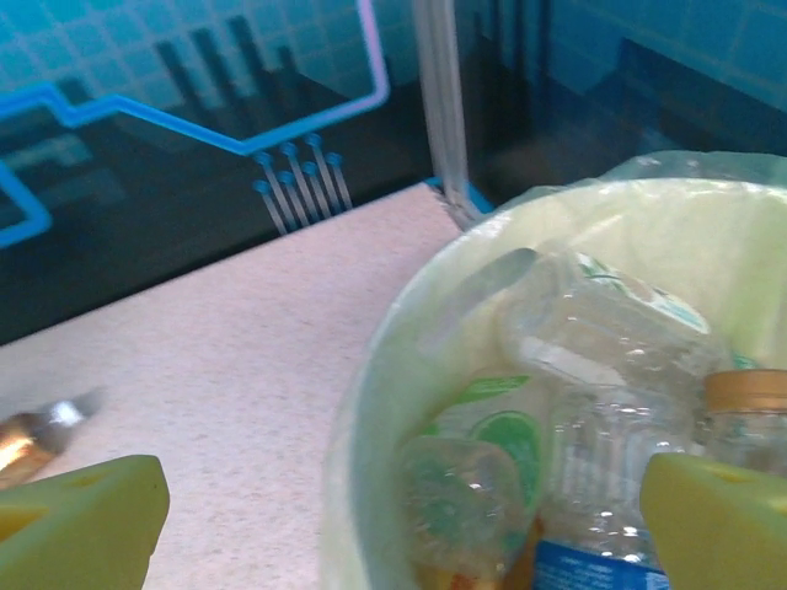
If this photo were rotated a full 360 degrees, would the bottle at (474, 470) end up to the right or left of the gold cap at (758, 390)?

left

If horizontal pixel positions are counted from the image's right edge, is the gold cap at (758, 390)'s value smaller or larger than the gripper's?

smaller

